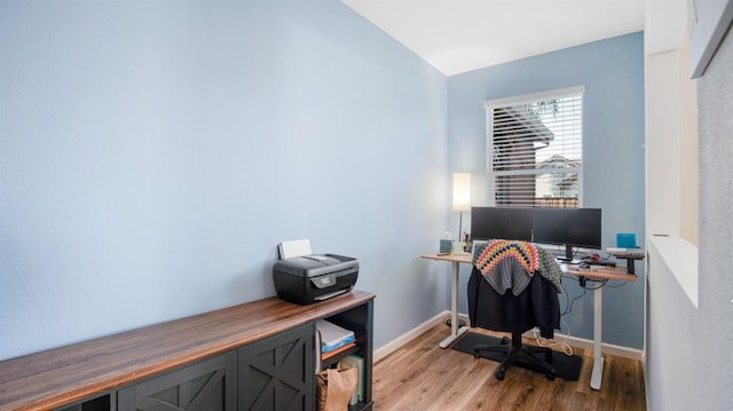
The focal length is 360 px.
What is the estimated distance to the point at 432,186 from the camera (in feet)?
12.2

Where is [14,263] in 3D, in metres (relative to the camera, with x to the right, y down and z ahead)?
(-1.21, 0.20, 1.24)

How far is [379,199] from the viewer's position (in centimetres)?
298

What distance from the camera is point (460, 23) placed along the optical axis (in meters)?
2.88

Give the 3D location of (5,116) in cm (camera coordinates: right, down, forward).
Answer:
(-122, -30, 122)

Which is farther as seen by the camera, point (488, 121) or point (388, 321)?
point (488, 121)

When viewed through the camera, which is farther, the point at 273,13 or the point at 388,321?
the point at 388,321

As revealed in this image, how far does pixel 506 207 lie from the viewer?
3.45 m

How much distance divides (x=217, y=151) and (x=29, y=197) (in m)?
0.75

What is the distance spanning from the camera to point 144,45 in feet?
5.17

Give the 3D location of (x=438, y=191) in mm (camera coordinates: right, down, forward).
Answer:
(760, -146, 3836)

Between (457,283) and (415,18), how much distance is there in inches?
91.0

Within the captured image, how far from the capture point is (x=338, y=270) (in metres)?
2.03

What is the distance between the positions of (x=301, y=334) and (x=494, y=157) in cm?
288

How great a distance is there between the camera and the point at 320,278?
1.91 metres

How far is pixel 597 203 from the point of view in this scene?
3.16m

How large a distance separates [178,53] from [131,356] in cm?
131

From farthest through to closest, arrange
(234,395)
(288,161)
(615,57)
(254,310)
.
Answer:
1. (615,57)
2. (288,161)
3. (254,310)
4. (234,395)

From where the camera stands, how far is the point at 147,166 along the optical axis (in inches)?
62.0

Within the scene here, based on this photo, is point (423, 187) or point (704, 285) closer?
point (704, 285)

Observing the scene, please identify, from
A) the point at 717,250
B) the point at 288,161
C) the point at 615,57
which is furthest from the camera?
the point at 615,57

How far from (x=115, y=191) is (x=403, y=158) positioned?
90.0 inches

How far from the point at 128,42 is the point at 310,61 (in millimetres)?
1077
